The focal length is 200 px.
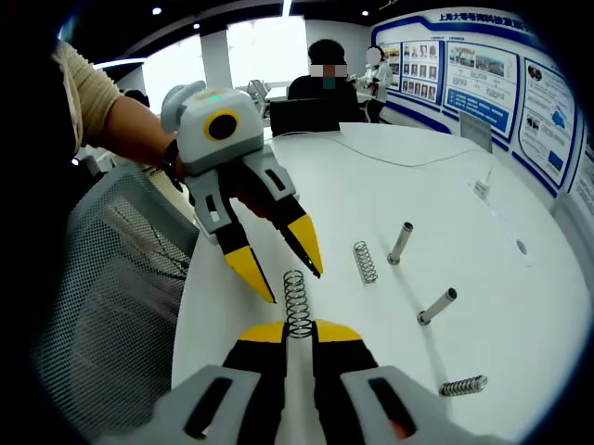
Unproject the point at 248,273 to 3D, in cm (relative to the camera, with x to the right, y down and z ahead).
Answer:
(-3.7, 3.2, 13.4)

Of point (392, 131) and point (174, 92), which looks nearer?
point (174, 92)

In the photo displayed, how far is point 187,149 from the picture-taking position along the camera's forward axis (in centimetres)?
12.7

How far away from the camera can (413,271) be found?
20.6cm

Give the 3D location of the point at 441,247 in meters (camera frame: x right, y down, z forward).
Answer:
(0.200, 0.026, 0.225)

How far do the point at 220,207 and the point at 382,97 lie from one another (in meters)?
2.456

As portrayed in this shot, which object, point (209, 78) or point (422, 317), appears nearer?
point (422, 317)

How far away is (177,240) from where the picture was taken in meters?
0.249

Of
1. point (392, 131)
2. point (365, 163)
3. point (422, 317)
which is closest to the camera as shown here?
point (422, 317)

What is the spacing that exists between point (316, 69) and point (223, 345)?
3.993 ft

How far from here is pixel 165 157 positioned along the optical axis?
0.623 feet

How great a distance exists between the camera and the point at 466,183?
0.354 meters

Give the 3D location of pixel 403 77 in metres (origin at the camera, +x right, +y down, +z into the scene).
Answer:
(1.841, -2.734, 2.345)

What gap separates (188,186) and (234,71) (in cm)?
480.7

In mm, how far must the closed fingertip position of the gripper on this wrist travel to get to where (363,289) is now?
95

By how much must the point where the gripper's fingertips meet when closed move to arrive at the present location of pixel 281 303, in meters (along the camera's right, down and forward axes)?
(-0.023, 0.015, 0.066)

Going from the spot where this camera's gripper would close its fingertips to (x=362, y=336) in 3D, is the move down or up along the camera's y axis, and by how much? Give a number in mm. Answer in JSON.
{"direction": "down", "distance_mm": 40}

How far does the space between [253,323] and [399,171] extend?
15.93 inches

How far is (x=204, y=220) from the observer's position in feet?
0.467

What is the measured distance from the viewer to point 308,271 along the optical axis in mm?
218

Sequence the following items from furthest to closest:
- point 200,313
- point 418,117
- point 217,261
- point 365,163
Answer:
1. point 418,117
2. point 365,163
3. point 217,261
4. point 200,313

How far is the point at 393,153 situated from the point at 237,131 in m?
0.451

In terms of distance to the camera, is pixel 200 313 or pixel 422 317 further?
pixel 200 313

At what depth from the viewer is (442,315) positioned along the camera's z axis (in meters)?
0.159

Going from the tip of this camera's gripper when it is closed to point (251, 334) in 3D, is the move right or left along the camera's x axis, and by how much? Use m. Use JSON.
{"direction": "left", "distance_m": 0.027}

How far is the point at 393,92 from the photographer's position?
2.850 metres

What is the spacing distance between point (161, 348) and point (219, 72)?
4.978 meters
